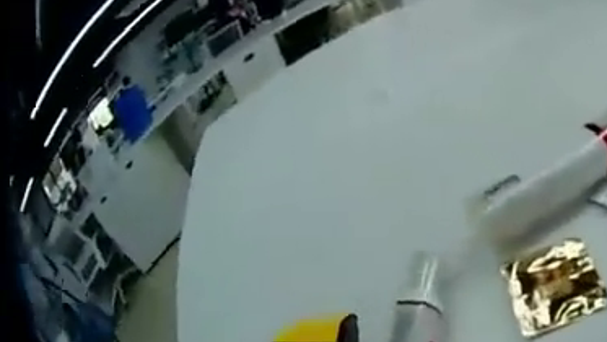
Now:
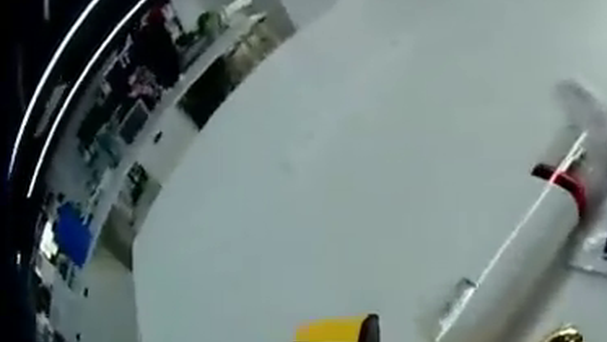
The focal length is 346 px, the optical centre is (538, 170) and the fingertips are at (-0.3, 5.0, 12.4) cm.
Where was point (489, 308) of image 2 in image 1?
[523, 206]
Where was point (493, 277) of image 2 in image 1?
[535, 185]
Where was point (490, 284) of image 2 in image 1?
[531, 189]
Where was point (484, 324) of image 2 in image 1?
[514, 218]
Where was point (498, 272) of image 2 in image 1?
[538, 180]
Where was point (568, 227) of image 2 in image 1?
[598, 175]
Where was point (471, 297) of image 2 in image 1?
[514, 193]
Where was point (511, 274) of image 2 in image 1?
[547, 185]
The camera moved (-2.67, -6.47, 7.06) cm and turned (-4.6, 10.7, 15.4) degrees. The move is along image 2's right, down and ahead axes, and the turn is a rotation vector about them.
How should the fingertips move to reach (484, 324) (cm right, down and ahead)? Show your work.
In image 1: (514, 218)
Lens distortion: too large to triangulate
Depth by eye ≈ 17.7 cm
Right of the camera ≈ -3.0 cm
Down from the camera ≈ 8.6 cm
Offset = (right, down, depth) − fingertips = (-3.0, 8.6, 17.7) − (-0.3, 5.0, 12.4) = (-2.7, 3.6, 5.3) cm
Would closing now pinch that exact spot? no
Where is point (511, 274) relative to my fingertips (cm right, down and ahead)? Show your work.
In image 1: (547, 185)
Lens distortion: small
Corrected for the turn = (547, 185) rotated by (4.6, -10.7, -15.4) degrees = (483, 163)
Disparity in y = 163 − 274 = -111 px
Pixels from centre = 163 − 170 = -7 px
Depth = (focal length × move down − pixels from centre × move ahead) / disparity = (346 × (-6.47) − (-7) × 7.06) / (-111) = (-2238.62 − (-49.42)) / (-111) = -2189.2 / (-111) = 19.7 cm
Right of the camera ≈ -1.6 cm
Down from the camera ≈ 6.1 cm
Offset = (right, down, depth) − fingertips = (-1.6, 6.1, 19.7) − (-0.3, 5.0, 12.4) = (-1.3, 1.1, 7.3) cm
Would closing now pinch that exact spot? no
